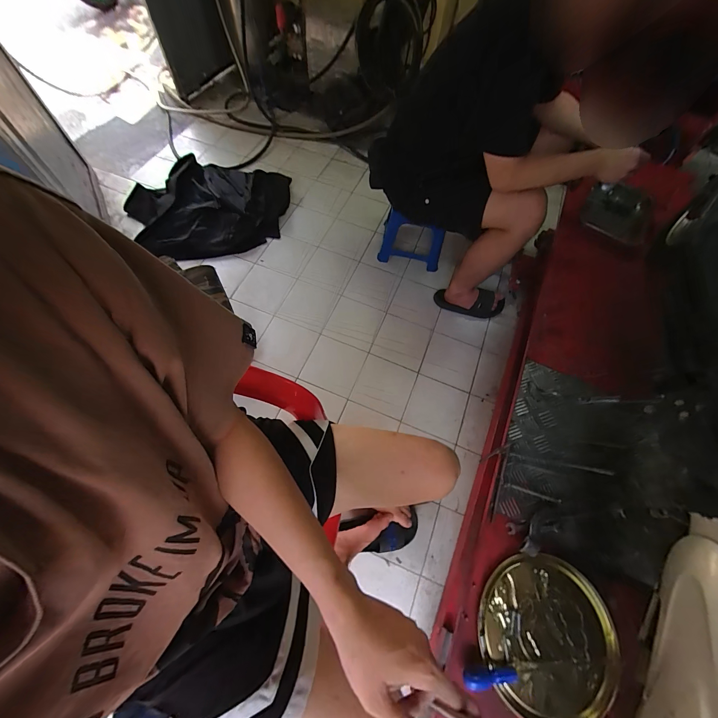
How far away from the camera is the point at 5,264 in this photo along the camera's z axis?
0.516ft

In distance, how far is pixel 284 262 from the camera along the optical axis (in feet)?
4.487

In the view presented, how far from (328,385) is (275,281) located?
511 mm

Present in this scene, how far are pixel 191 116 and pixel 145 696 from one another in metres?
2.304

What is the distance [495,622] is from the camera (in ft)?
1.985

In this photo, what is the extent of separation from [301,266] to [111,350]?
123.2 centimetres

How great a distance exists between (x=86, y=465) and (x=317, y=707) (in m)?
0.451

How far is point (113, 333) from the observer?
0.664 feet

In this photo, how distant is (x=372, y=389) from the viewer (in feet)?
3.735

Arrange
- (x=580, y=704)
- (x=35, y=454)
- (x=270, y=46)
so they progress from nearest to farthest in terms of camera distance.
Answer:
(x=35, y=454) < (x=580, y=704) < (x=270, y=46)

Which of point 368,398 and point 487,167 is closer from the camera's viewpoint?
point 487,167

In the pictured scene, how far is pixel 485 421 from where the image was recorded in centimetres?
109.8

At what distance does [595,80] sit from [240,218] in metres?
1.440

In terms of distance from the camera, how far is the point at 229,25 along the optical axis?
1.695 meters

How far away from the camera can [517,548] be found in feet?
2.124

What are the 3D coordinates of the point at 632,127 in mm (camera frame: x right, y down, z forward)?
(1088, -922, 1253)

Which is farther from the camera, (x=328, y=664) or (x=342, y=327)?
(x=342, y=327)

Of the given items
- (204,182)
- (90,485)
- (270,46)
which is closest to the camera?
(90,485)

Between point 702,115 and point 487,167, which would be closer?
point 487,167

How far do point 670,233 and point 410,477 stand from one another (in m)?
1.148

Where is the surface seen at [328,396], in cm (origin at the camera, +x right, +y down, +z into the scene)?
(-10.8, 13.2, 110.3)

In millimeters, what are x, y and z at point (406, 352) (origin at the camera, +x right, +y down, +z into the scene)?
(180, -25, 1194)

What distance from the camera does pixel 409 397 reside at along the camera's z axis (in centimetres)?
112.5
